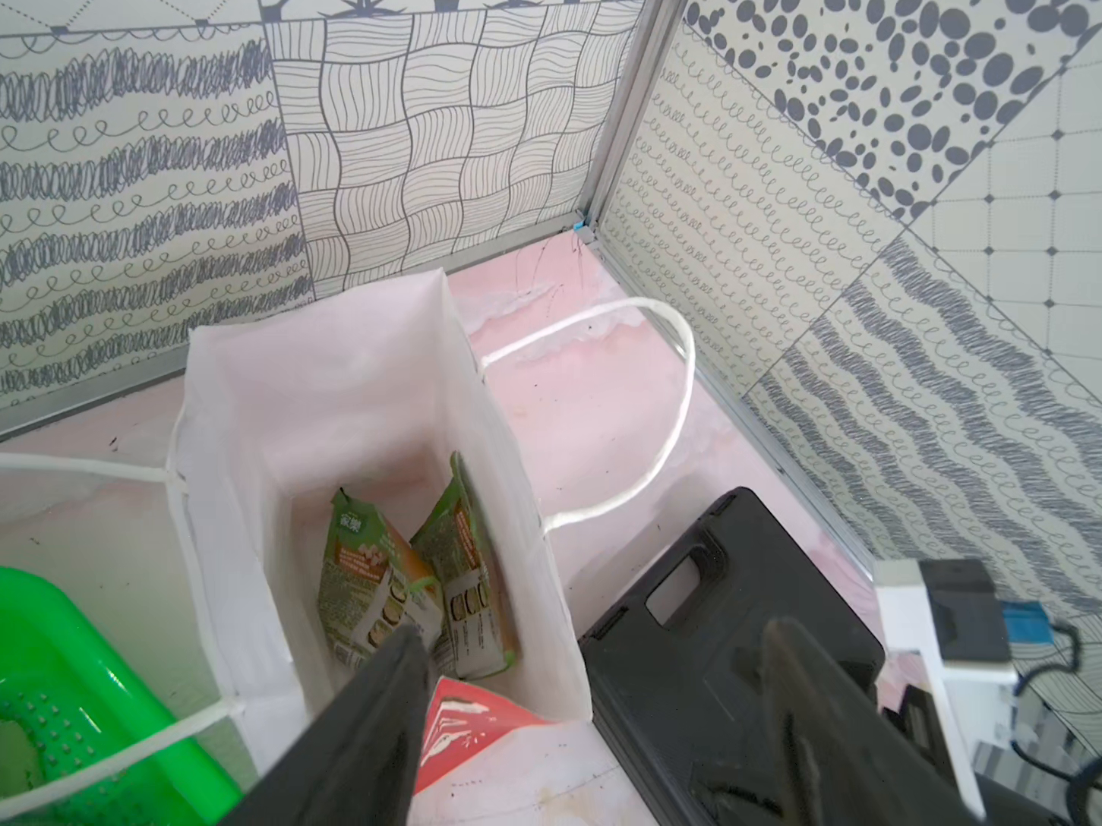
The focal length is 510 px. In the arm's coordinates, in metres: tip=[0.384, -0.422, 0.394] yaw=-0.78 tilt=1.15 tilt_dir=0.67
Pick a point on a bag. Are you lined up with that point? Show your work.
Bag: pixel (333, 394)
Where the gripper would land if lowered vertically: (459, 751)
Gap right in the image ≈ -0.111 m
Gap up in the image ≈ 0.155 m
Image right, in the arm's axes = (cos(yaw), sin(yaw)) = (cos(-0.78), sin(-0.78)) = (0.711, -0.703)
Image up, in the arm's axes = (-sin(yaw), cos(yaw)) = (0.703, 0.711)
Move = gap right × image right + gap up × image up = -0.111 × (0.711, -0.703) + 0.155 × (0.703, 0.711) = (0.030, 0.188) m
Target = tip + move = (0.384, -0.422) + (0.030, 0.188) = (0.414, -0.234) m
Distance to move = √(0.030² + 0.188²) = 0.190 m
Lined up (within 0.02 m)? 0.190 ≥ 0.02, so no
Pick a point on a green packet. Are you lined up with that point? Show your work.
Green packet: pixel (379, 584)
Where the gripper would land if lowered vertically: (459, 751)
Gap right in the image ≈ -0.077 m
Gap up in the image ≈ 0.094 m
Image right, in the arm's axes = (cos(yaw), sin(yaw)) = (cos(-0.78), sin(-0.78)) = (0.711, -0.703)
Image up, in the arm's axes = (-sin(yaw), cos(yaw)) = (0.703, 0.711)
Move = gap right × image right + gap up × image up = -0.077 × (0.711, -0.703) + 0.094 × (0.703, 0.711) = (0.011, 0.121) m
Target = tip + move = (0.384, -0.422) + (0.011, 0.121) = (0.395, -0.301) m
Distance to move = √(0.011² + 0.121²) = 0.121 m
Lined up (within 0.02 m)? 0.121 ≥ 0.02, so no
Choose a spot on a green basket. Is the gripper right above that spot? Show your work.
Green basket: pixel (39, 682)
Where the gripper would land if lowered vertically: (459, 751)
Gap right in the image ≈ -0.269 m
Gap up in the image ≈ 0.030 m
Image right, in the arm's axes = (cos(yaw), sin(yaw)) = (cos(-0.78), sin(-0.78)) = (0.711, -0.703)
Image up, in the arm's axes = (-sin(yaw), cos(yaw)) = (0.703, 0.711)
Move = gap right × image right + gap up × image up = -0.269 × (0.711, -0.703) + 0.030 × (0.703, 0.711) = (-0.170, 0.210) m
Target = tip + move = (0.384, -0.422) + (-0.170, 0.210) = (0.214, -0.212) m
Distance to move = √((-0.170)² + 0.210²) = 0.270 m
Lined up (within 0.02 m)? 0.270 ≥ 0.02, so no
